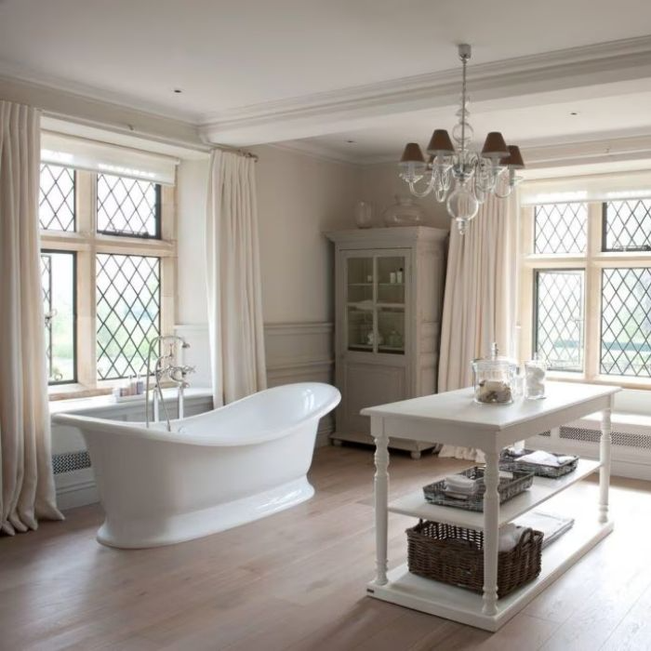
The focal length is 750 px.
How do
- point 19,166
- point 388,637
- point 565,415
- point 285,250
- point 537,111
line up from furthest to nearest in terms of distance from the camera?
point 285,250, point 537,111, point 19,166, point 565,415, point 388,637

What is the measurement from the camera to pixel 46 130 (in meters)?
4.66

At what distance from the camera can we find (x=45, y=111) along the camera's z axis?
4309 mm

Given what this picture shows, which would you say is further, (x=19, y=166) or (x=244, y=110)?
(x=244, y=110)

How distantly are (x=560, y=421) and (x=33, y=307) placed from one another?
2.91 meters

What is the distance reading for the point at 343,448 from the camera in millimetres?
6449

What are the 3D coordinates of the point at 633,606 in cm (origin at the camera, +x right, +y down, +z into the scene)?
(132, 120, 320)

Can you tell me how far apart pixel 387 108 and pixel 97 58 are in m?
1.67

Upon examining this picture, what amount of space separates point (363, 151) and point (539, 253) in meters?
1.75

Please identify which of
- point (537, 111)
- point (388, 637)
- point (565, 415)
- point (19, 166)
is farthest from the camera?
point (537, 111)

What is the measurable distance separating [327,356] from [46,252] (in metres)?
2.65

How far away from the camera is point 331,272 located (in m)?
6.72

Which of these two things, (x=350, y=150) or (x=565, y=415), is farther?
(x=350, y=150)

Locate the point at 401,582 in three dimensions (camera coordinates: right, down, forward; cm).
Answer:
(34, 114, 332)

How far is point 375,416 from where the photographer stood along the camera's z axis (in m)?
3.26

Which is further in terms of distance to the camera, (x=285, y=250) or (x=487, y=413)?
(x=285, y=250)

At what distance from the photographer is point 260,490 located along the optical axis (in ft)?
15.0

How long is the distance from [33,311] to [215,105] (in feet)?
5.81

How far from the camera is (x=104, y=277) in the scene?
5281 millimetres

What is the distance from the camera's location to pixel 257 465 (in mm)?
4477

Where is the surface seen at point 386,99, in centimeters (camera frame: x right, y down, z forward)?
(36, -135, 448)

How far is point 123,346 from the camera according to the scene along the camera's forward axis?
5.41 metres

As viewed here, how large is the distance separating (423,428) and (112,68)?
2608mm
